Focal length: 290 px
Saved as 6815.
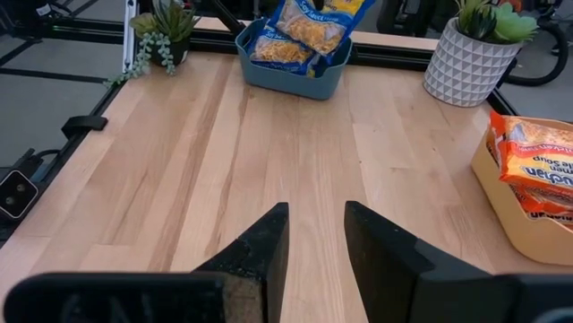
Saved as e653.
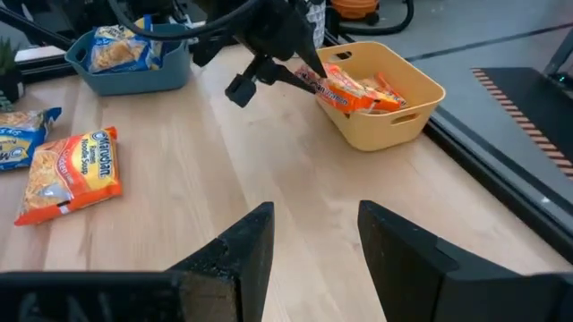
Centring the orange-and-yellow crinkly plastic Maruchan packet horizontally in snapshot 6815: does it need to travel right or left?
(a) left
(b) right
a
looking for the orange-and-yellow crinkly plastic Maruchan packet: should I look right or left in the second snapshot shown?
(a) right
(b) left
b
